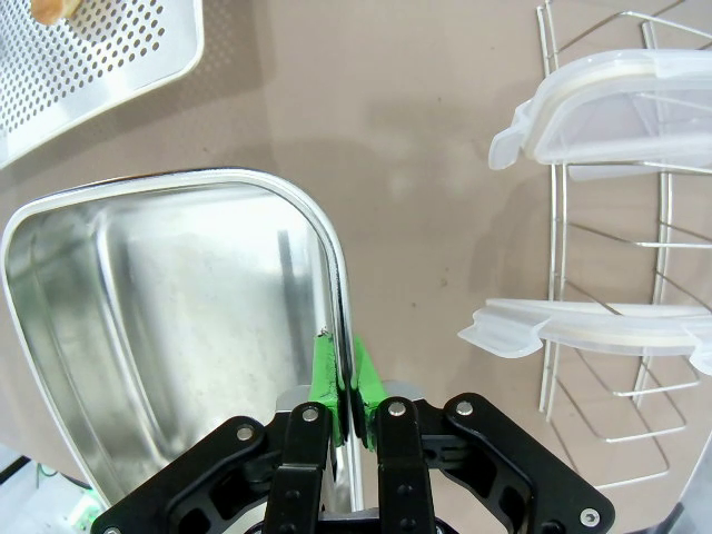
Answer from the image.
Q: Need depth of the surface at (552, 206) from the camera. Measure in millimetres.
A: 244 mm
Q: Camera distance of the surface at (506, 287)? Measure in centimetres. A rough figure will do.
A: 26 cm
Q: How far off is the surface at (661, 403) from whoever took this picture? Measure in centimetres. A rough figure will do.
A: 25 cm
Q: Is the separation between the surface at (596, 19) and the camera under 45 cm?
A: Yes
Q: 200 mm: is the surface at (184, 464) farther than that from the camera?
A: No
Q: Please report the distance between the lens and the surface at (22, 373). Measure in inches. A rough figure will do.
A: 15 in
